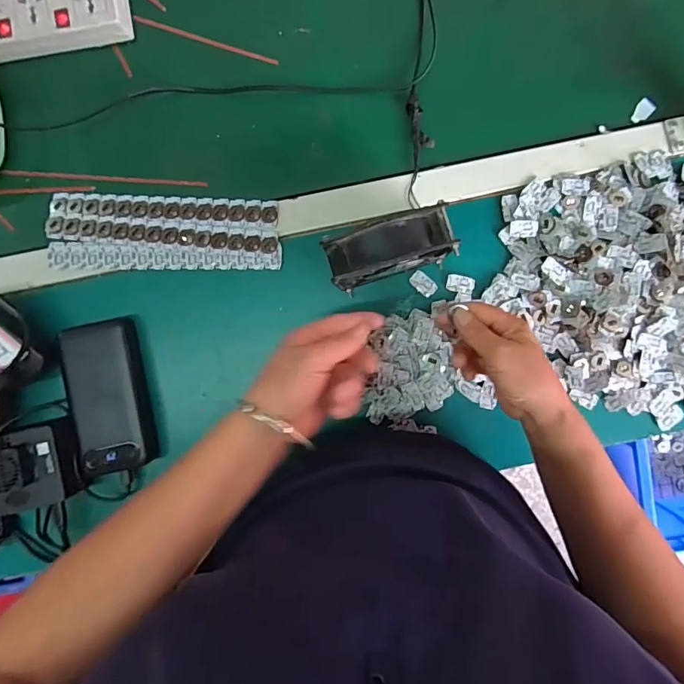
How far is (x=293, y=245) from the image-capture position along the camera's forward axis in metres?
0.500

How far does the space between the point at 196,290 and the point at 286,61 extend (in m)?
0.281

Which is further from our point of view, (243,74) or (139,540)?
(243,74)

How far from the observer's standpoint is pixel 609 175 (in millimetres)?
453

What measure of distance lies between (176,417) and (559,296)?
441mm

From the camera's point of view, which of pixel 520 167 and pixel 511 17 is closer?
pixel 520 167

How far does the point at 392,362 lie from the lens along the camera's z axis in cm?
48.2

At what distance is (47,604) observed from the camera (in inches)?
11.88

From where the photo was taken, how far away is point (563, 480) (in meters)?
0.356

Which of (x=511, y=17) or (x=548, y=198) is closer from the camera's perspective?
(x=548, y=198)

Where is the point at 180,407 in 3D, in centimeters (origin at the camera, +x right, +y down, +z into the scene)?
(-17.3, 6.7, 52.5)

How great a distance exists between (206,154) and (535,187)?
369 millimetres

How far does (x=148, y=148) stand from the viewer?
19.85 inches

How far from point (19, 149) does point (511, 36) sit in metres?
0.610

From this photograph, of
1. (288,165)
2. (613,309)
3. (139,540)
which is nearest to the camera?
(139,540)

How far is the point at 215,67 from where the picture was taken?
1.651 ft

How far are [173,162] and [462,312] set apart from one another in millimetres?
360

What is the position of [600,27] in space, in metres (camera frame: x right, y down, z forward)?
(0.321, -0.392, 0.491)

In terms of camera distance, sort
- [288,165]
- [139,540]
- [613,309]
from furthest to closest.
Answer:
1. [288,165]
2. [613,309]
3. [139,540]

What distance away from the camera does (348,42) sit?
1.583 ft

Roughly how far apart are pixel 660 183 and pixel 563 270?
0.504 feet

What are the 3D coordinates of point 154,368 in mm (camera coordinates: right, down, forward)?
(-202, 25, 525)

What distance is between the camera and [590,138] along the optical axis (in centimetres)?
45.8
